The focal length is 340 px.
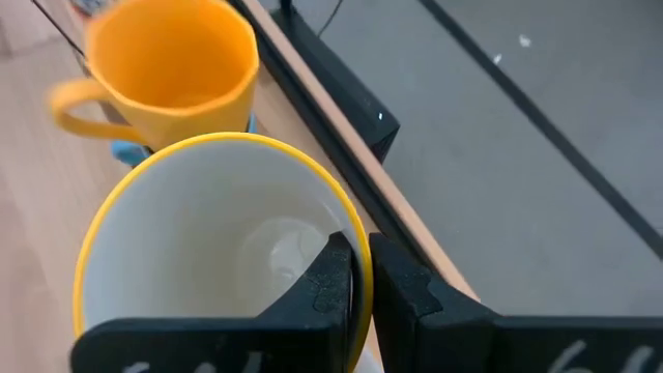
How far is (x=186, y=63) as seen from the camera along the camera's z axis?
23.5 cm

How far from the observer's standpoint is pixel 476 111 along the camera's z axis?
1390mm

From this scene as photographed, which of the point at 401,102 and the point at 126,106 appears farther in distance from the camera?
the point at 401,102

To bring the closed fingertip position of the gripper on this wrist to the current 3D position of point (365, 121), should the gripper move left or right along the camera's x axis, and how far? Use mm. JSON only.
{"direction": "right", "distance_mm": 75}

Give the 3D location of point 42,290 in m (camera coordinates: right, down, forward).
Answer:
(-0.223, 0.081, 0.262)

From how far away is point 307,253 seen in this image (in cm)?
15.1

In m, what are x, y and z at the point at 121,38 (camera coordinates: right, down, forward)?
(-0.120, -0.086, 0.194)

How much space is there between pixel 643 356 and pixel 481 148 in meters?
1.423

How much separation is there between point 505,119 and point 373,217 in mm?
1294

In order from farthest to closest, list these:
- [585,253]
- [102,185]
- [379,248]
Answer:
[585,253] → [102,185] → [379,248]

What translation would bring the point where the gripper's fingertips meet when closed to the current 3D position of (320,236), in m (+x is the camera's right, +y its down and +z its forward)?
(-0.014, 0.003, 0.038)

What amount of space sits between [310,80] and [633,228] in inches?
57.41

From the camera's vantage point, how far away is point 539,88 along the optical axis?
4.756 feet

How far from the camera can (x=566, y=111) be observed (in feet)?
4.637

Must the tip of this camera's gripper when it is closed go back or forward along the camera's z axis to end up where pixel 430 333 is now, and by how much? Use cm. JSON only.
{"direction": "back", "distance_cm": 5.3}

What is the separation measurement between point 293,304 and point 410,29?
1694mm

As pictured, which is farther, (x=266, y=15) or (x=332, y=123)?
(x=266, y=15)

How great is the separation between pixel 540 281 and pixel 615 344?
4.448 feet

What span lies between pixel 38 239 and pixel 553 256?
139.6 centimetres

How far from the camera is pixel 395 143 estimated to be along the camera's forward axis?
1322 mm

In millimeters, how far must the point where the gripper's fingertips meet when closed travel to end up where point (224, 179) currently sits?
56

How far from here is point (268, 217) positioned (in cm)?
15.0

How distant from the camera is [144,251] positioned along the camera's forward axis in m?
0.117

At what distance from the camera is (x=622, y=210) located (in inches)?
49.55

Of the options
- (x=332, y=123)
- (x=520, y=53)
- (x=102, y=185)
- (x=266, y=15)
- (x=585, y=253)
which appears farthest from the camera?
(x=520, y=53)

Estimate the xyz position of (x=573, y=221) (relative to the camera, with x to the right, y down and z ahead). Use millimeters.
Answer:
(906, 124, 1235)
